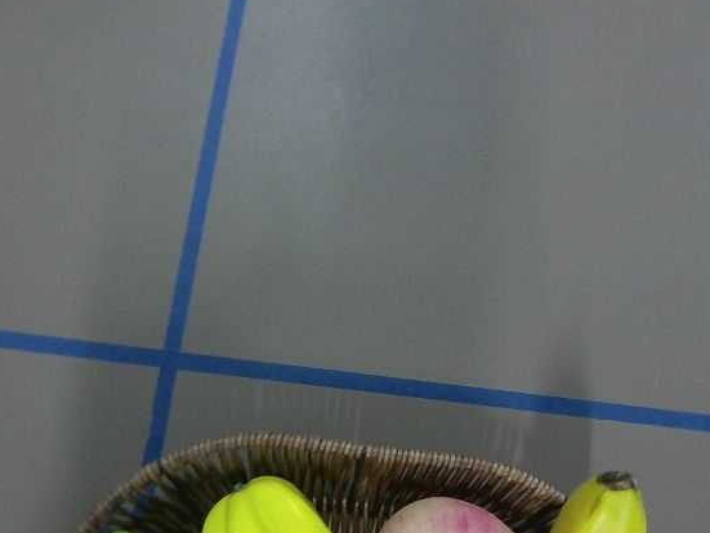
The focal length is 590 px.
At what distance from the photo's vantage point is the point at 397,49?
387 mm

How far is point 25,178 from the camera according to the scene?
0.36 metres

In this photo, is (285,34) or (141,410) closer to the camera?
(141,410)

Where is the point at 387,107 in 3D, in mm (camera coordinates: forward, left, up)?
(380, -20, 101)

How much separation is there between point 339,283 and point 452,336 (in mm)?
75

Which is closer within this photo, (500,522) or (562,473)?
(500,522)

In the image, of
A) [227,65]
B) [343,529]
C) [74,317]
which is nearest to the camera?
[343,529]

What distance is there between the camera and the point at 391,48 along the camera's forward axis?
0.39 metres

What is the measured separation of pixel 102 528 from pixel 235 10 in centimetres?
31.4

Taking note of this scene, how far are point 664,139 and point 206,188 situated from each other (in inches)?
11.57

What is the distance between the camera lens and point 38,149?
36.1 centimetres

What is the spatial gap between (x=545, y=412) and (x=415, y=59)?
0.23 meters

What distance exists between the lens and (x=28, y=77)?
0.37 meters

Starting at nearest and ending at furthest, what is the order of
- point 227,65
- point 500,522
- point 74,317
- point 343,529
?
point 500,522, point 343,529, point 74,317, point 227,65

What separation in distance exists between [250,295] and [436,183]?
134mm

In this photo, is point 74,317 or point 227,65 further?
point 227,65

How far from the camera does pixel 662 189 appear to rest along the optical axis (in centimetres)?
38.2

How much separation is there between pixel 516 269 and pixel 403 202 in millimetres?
80

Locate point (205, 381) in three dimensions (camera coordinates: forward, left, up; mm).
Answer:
(344, 87, -67)

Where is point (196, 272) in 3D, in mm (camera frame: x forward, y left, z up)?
(355, 95, -3)

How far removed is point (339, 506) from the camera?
32.5 cm

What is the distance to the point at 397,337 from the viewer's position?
356mm

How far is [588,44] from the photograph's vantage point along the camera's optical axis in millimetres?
396
